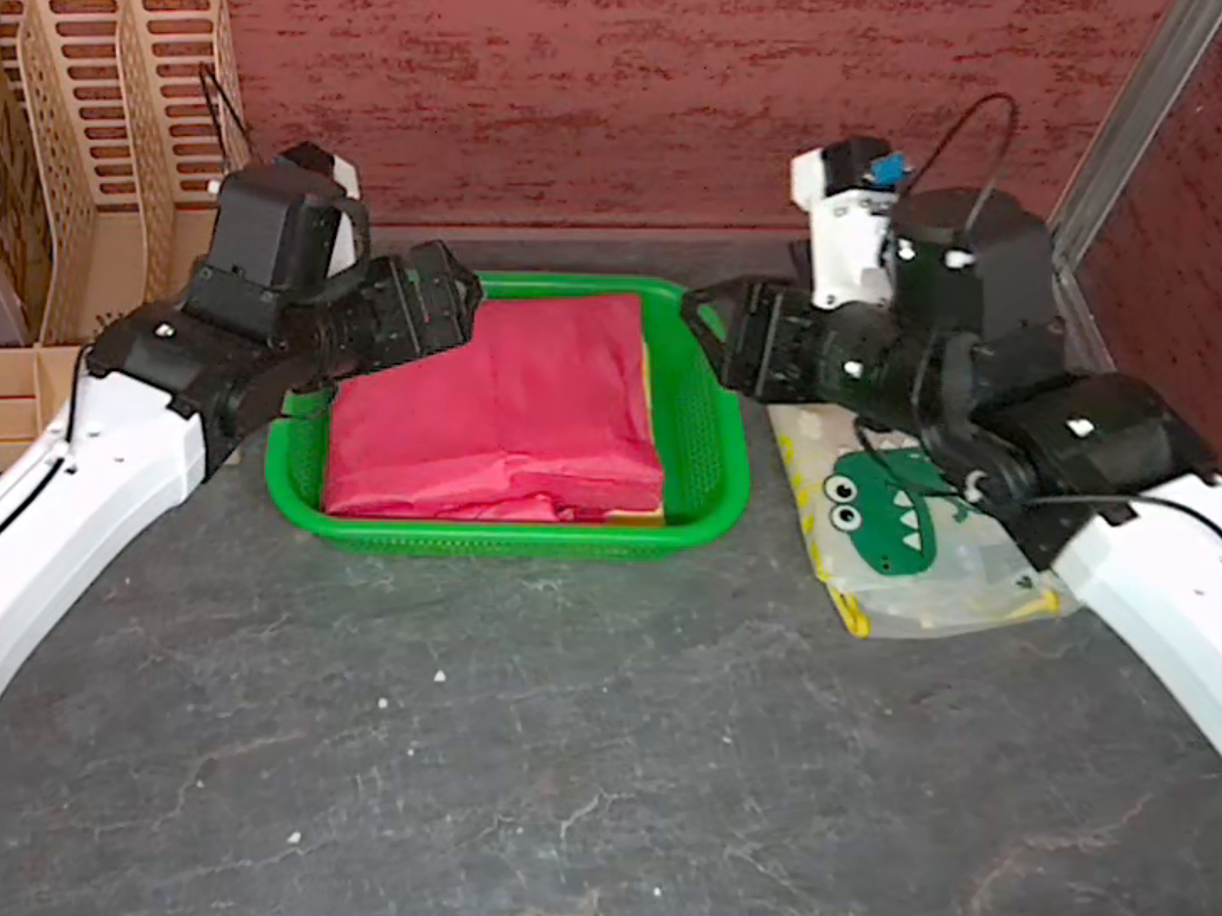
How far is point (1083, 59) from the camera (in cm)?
110.7
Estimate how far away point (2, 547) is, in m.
0.498
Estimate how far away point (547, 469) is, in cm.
95.7
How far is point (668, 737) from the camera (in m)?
0.907
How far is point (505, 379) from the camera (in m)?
0.999
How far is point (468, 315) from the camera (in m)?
0.772
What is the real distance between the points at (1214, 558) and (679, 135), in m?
0.759
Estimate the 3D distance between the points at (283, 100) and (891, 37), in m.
0.557
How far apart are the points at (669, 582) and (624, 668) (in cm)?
8.6
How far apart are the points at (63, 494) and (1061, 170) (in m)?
1.065
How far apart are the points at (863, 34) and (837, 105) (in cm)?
7.9
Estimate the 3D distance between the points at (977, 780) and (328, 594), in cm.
50.5
